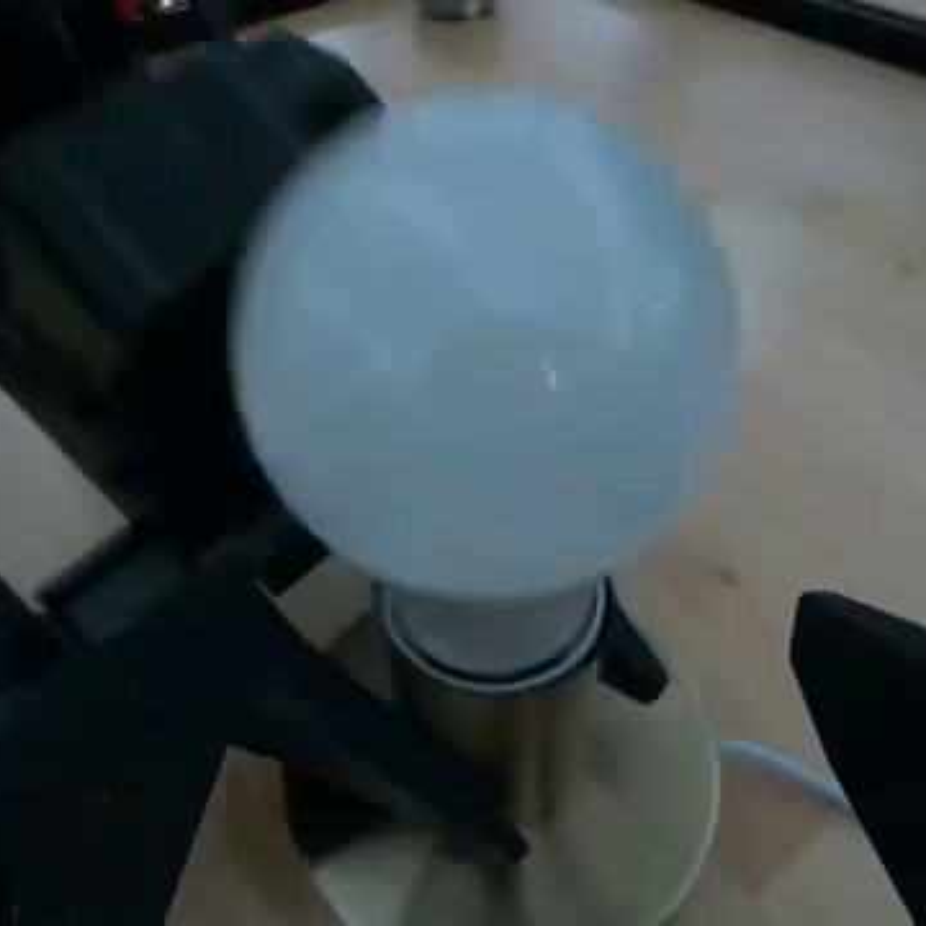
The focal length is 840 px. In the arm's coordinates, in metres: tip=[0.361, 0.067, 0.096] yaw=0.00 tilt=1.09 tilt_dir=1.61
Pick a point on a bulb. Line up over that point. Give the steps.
Bulb: at (487, 320)
Going straight down, the gripper lands at: (524, 861)
Error right in the picture ~ -0.002 m
Error up in the picture ~ 0.013 m
Picture right, in the arm's axes = (cos(yaw), sin(yaw)) = (cos(0.00), sin(0.00)) = (1.000, 0.000)
Picture up, in the arm's axes = (-sin(yaw), cos(yaw)) = (0.000, 1.000)
Move = error right * picture right + error up * picture up = -0.002 * (1.000, 0.000) + 0.013 * (0.000, 1.000) = (-0.002, 0.013) m
Goal = tip + move = (0.361, 0.067) + (-0.002, 0.013) = (0.359, 0.080) m
Distance to move = sqrt((-0.002)**2 + 0.013**2) = 0.013 m
Lined up before moving (within 0.02 m)? 0.013 < 0.02, so yes
